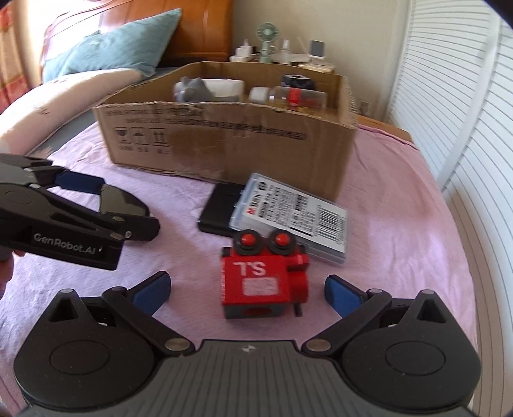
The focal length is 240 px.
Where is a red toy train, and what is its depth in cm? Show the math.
Pixel: (264, 272)
Edges: (222, 274), (306, 274)
Span in pixels = 306 - 222 = 84 px
Real span: about 4.7 cm
Distance = focal length * real span / span in pixels = 240 * 4.7 / 84 = 13.4 cm
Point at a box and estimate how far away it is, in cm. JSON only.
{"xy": [216, 141], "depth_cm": 18.4}
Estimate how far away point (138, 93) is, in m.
0.243
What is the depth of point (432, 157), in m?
0.563
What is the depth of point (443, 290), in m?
0.137
